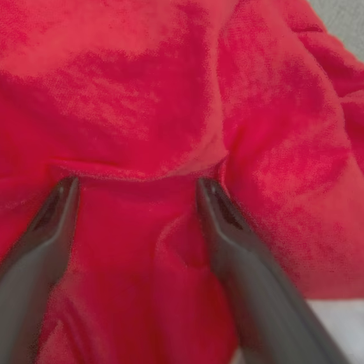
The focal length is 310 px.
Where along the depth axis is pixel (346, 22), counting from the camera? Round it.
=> Looks like 17 cm.
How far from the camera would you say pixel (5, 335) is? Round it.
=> Roughly 6 cm from the viewpoint.
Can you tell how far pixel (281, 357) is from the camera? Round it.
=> It's roughly 6 cm from the lens.
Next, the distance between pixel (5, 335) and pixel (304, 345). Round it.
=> Approximately 6 cm.
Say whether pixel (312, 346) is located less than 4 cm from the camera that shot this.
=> No
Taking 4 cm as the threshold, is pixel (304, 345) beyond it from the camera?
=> Yes
